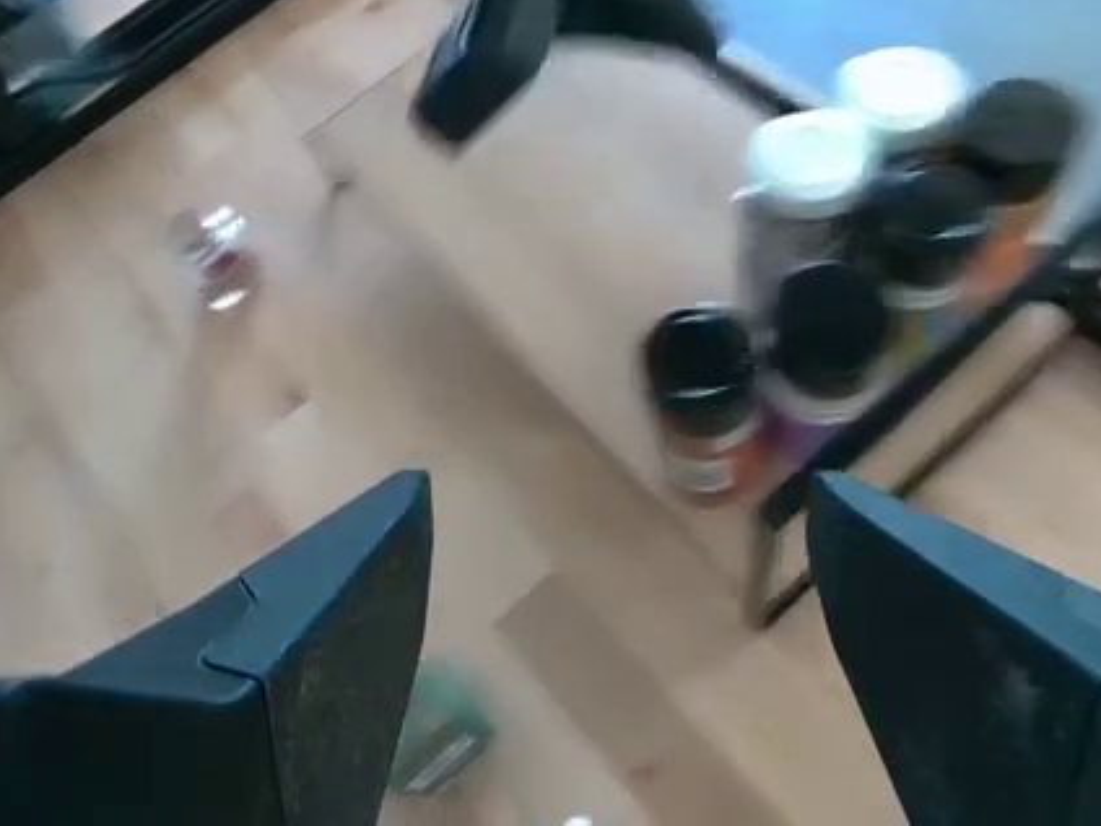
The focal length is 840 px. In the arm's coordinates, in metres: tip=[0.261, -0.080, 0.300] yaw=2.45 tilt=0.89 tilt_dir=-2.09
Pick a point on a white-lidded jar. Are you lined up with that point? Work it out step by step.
White-lidded jar: pixel (902, 84)
Spot straight below the gripper: (716, 739)
Error right in the image ≈ 0.100 m
Error up in the image ≈ 0.222 m
Image right, in the arm's axes = (cos(yaw), sin(yaw)) = (cos(2.45), sin(2.45)) = (-0.770, 0.638)
Image up, in the arm's axes = (-sin(yaw), cos(yaw)) = (-0.638, -0.770)
Move = error right × image right + error up × image up = 0.100 × (-0.770, 0.638) + 0.222 × (-0.638, -0.770) = (-0.219, -0.107) m
Target = tip + move = (0.261, -0.080) + (-0.219, -0.107) = (0.042, -0.187) m
Length of the move = √((-0.219)² + (-0.107)²) = 0.244 m
Lined up (within 0.02 m)? 0.244 ≥ 0.02, so no
